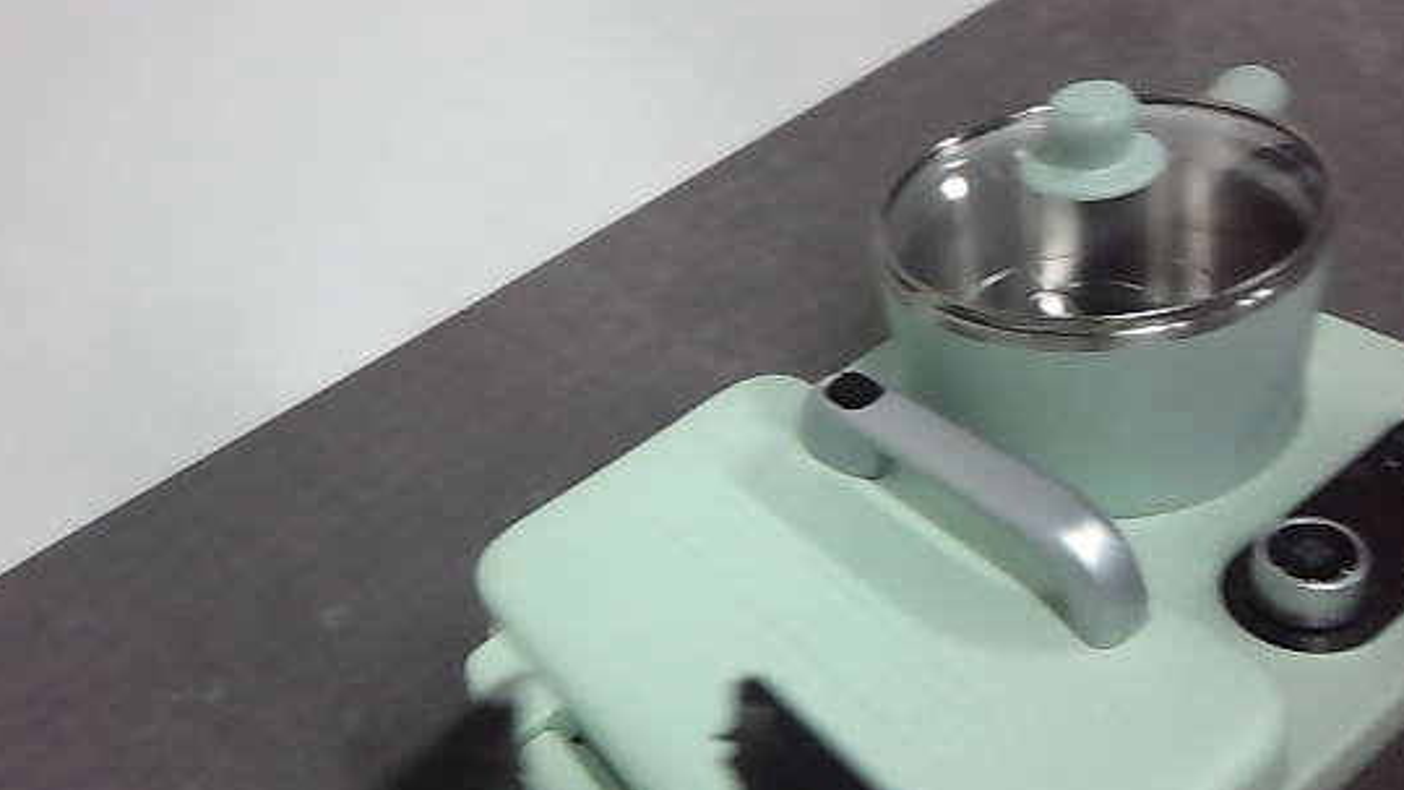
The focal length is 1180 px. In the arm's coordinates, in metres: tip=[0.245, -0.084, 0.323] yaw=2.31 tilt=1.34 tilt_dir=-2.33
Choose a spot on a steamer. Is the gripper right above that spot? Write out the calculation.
Steamer: pixel (1118, 368)
Where the gripper would land: below the picture
Gap right in the picture ≈ 0.119 m
Gap up in the picture ≈ 0.248 m
Picture right, in the arm's axes = (cos(yaw), sin(yaw)) = (cos(2.31), sin(2.31)) = (-0.674, 0.739)
Picture up, in the arm's axes = (-sin(yaw), cos(yaw)) = (-0.739, -0.674)
Move = gap right × picture right + gap up × picture up = 0.119 × (-0.674, 0.739) + 0.248 × (-0.739, -0.674) = (-0.263, -0.079) m
New position = tip + move = (0.245, -0.084) + (-0.263, -0.079) = (-0.018, -0.163) m
Length of the move = √((-0.263)² + (-0.079)²) = 0.275 m
Lined up (within 0.02 m)? 0.275 ≥ 0.02, so no
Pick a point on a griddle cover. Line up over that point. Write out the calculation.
Griddle cover: pixel (871, 692)
Where the gripper would land: below the picture
Gap right in the picture ≈ 0.015 m
Gap up in the picture ≈ 0.173 m
Picture right, in the arm's axes = (cos(yaw), sin(yaw)) = (cos(2.31), sin(2.31)) = (-0.674, 0.739)
Picture up, in the arm's axes = (-sin(yaw), cos(yaw)) = (-0.739, -0.674)
Move = gap right × picture right + gap up × picture up = 0.015 × (-0.674, 0.739) + 0.173 × (-0.739, -0.674) = (-0.138, -0.106) m
New position = tip + move = (0.245, -0.084) + (-0.138, -0.106) = (0.107, -0.190) m
Length of the move = √((-0.138)² + (-0.106)²) = 0.174 m
Lined up already (within 0.02 m)? 0.174 ≥ 0.02, so no
